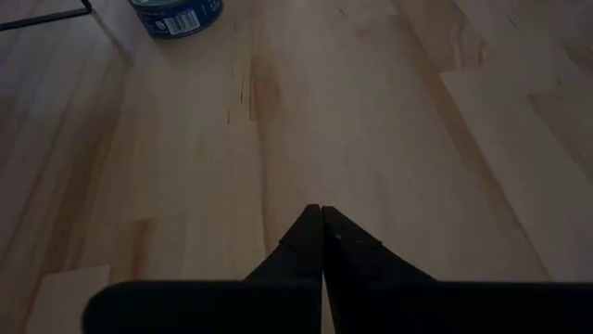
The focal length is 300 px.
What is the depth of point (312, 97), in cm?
22.5
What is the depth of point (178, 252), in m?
0.17
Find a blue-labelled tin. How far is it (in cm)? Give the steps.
Position in the image: (173, 19)
Opposite edges: (140, 19), (216, 19)
Apparent size = 216 - 140 = 76 px
Actual size ~ 6.9 cm
Distance from the camera = focal length * actual size / apparent size = 300 * 6.9 / 76 = 27.2 cm
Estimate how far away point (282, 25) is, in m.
0.28
